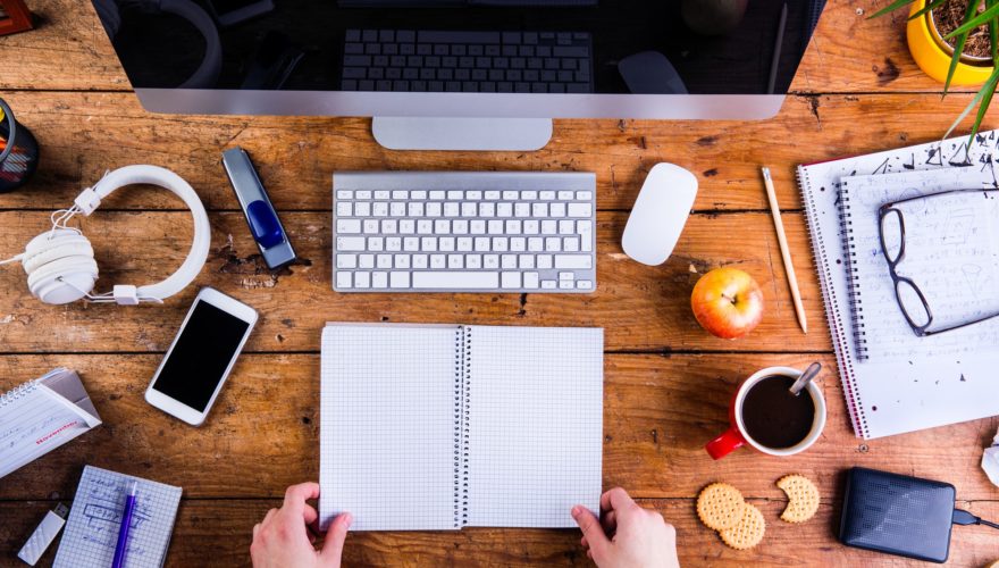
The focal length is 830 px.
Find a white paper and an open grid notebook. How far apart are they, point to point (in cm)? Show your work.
White paper: at (534, 424), depth ≈ 87.5 cm
Open grid notebook: at (460, 426), depth ≈ 87.3 cm
Difference in the image plane ≈ 7.8 cm
Depth difference = 87.5 - 87.3 = 0.2 cm
Total distance = sqrt(difference in the image plane^2 + depth difference^2) = sqrt(7.8^2 + 0.2^2) = 7.8 cm
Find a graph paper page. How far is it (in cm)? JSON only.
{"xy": [387, 426], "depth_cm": 86.8}
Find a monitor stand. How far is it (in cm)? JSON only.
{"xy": [462, 132], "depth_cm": 89.7}
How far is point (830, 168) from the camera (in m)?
0.912
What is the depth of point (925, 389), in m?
0.879
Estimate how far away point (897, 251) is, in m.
0.892
